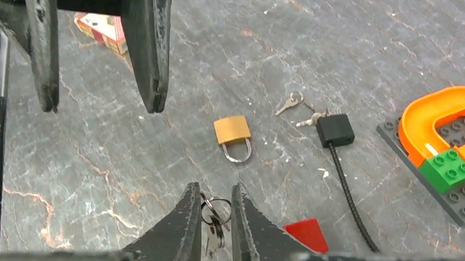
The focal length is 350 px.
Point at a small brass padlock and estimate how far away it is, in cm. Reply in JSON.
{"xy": [231, 126], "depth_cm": 38.5}
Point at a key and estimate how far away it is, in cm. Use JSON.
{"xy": [295, 100], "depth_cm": 41.9}
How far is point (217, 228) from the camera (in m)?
0.333
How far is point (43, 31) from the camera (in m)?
0.101
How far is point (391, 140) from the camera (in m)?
0.372
